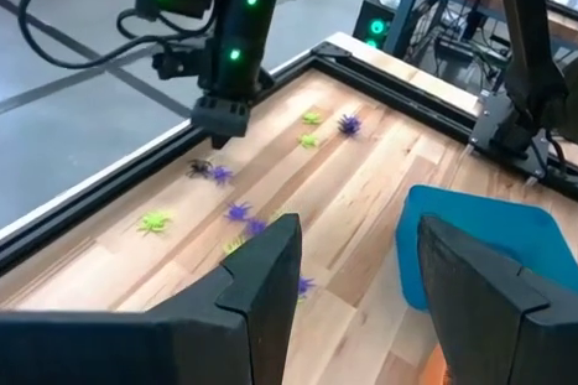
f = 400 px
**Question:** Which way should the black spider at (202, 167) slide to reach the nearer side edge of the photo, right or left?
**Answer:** left

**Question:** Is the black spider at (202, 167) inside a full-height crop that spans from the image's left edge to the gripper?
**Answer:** yes

